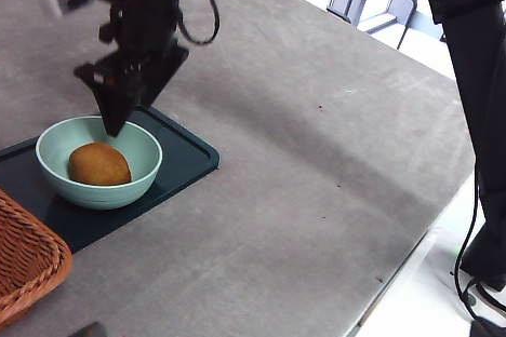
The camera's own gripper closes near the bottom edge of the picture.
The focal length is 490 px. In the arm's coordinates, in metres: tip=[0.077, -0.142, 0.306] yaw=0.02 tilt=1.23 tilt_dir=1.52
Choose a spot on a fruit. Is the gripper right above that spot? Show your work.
Fruit: pixel (100, 164)
Going straight down, the gripper lands: below the image
Offset right in the image: about -0.154 m
Offset up in the image: about 0.348 m
Image right, in the arm's axes = (cos(yaw), sin(yaw)) = (cos(0.02), sin(0.02)) = (1.000, 0.020)
Image up, in the arm's axes = (-sin(yaw), cos(yaw)) = (-0.020, 1.000)
Move = offset right * image right + offset up * image up = -0.154 * (1.000, 0.020) + 0.348 * (-0.020, 1.000) = (-0.161, 0.345) m
Goal = tip + move = (0.077, -0.142) + (-0.161, 0.345) = (-0.084, 0.203) m
Distance to move = sqrt((-0.161)^2 + 0.345^2) = 0.381 m
Lined up (within 0.02 m)? 0.381 >= 0.02, so no
